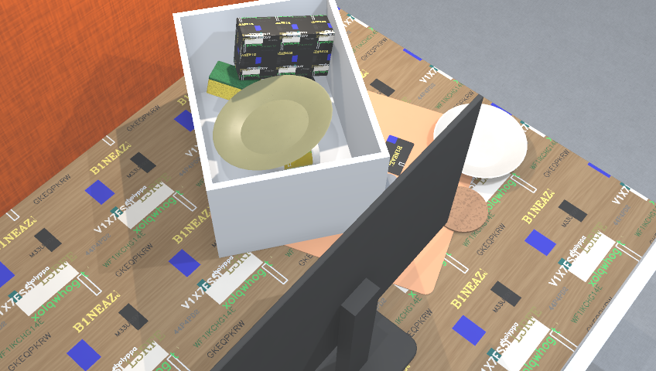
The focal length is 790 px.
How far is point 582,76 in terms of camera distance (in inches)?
103.90

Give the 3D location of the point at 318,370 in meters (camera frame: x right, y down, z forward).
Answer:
(-0.016, 0.305, 1.296)

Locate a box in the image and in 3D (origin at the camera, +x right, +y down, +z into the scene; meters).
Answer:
(282,46), at (-0.083, -0.254, 1.443)

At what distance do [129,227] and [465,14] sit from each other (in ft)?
5.67

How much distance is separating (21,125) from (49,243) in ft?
0.87

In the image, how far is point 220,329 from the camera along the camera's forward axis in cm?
134.2

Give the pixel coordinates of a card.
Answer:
(398,153)

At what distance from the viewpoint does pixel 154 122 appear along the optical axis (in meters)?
1.59

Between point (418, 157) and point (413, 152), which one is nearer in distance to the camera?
point (418, 157)

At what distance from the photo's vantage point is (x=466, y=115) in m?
1.03

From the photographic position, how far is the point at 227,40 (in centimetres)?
152.1

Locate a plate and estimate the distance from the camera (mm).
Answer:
(272, 122), 1414 mm

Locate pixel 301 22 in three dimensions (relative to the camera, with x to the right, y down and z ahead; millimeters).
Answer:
(-49, -302, 1461)

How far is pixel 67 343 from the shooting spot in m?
1.32

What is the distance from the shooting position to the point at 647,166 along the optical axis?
2.44 m

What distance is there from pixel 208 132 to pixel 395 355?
1.915 feet

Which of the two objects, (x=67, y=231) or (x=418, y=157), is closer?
(x=418, y=157)

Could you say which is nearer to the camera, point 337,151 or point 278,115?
point 278,115

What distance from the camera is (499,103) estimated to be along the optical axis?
8.415 feet

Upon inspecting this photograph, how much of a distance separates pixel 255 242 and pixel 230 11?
431mm

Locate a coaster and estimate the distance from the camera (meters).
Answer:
[467, 211], 1.480 meters
